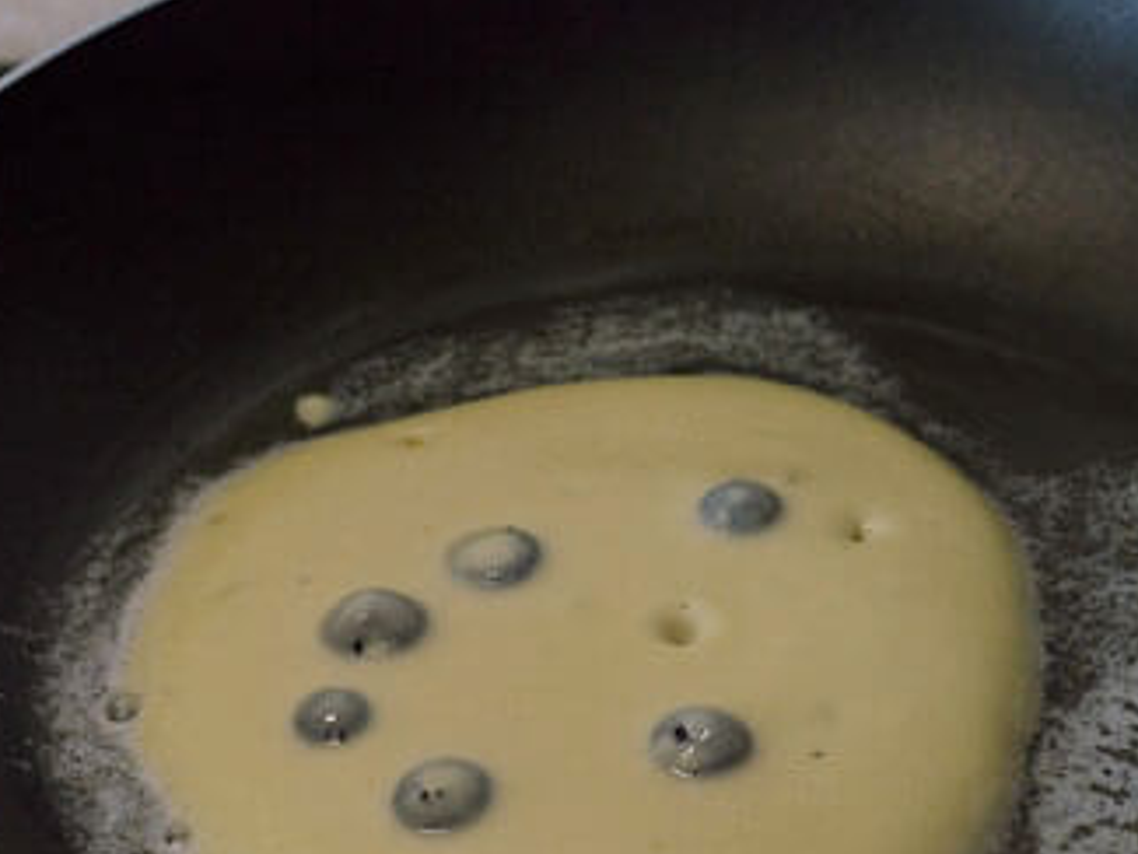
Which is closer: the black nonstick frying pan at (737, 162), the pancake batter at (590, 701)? The pancake batter.
